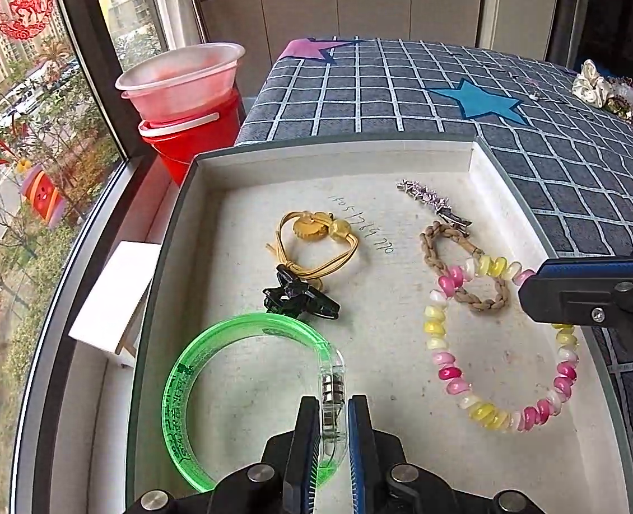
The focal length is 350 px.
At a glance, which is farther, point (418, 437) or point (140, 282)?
point (140, 282)

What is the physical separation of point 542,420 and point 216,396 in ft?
0.474

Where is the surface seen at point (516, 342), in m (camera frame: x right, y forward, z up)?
(0.105, 0.155, -0.041)

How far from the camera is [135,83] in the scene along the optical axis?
0.892 m

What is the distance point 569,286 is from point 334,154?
181mm

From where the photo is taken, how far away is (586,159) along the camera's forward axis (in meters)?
0.270

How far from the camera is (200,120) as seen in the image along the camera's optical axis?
0.894 m

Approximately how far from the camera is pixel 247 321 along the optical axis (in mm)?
145

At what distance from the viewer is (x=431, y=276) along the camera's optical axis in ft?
0.607

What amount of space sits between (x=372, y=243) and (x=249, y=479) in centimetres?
15.6

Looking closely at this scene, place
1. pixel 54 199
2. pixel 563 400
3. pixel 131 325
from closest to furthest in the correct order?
pixel 563 400
pixel 131 325
pixel 54 199

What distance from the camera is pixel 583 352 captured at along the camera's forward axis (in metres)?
0.125

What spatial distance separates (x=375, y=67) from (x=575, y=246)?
1.158 feet

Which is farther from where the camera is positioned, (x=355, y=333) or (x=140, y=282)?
(x=140, y=282)

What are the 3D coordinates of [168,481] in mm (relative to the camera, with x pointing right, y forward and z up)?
(-67, 118, -95)

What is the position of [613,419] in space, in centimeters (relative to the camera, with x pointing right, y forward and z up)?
(13.1, 9.7, -6.4)

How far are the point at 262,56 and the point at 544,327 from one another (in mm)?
1492

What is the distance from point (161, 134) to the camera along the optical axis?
897 millimetres

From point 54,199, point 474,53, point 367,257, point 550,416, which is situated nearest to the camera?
point 550,416

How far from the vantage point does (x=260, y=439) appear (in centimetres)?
13.7

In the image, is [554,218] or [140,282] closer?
[554,218]

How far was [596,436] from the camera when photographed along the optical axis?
0.106m

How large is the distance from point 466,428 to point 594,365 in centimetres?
6.9
